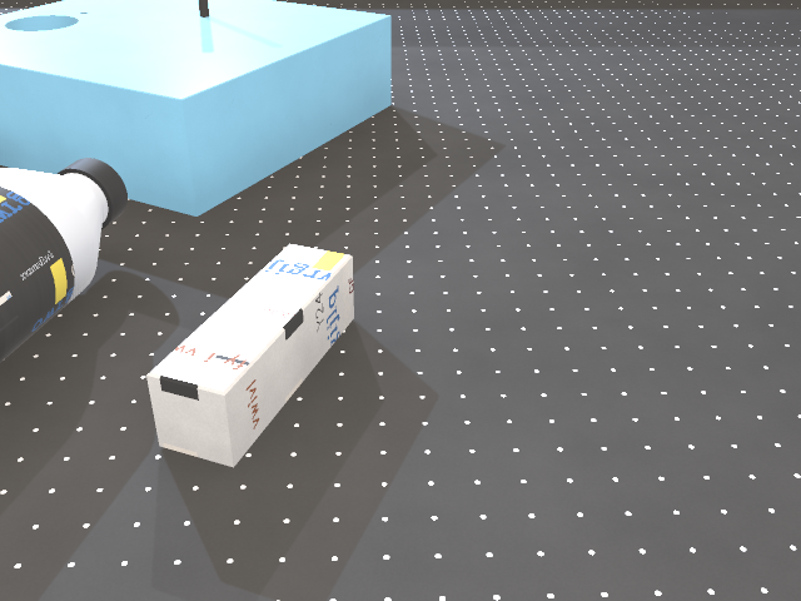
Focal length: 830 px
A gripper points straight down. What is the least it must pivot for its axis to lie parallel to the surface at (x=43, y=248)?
About 24 deg
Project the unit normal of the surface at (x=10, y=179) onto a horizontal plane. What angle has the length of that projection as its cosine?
About 81 deg
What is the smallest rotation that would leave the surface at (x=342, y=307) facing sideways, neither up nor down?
About 0 deg
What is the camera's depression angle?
About 31 deg
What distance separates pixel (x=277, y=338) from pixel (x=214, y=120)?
About 18.0 cm
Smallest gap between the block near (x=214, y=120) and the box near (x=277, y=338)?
About 10.4 cm
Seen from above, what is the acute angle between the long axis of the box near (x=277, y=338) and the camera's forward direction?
About 21 deg
